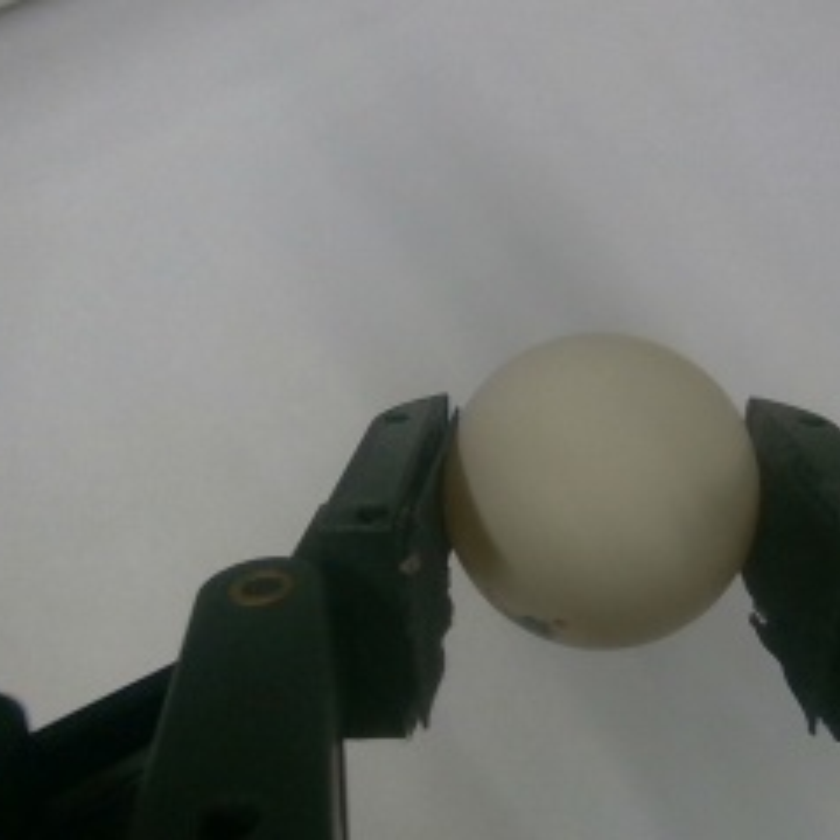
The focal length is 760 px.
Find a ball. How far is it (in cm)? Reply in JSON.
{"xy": [603, 488], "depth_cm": 8.7}
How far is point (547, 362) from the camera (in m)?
0.10
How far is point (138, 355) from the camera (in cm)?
23.1
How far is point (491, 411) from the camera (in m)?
0.10
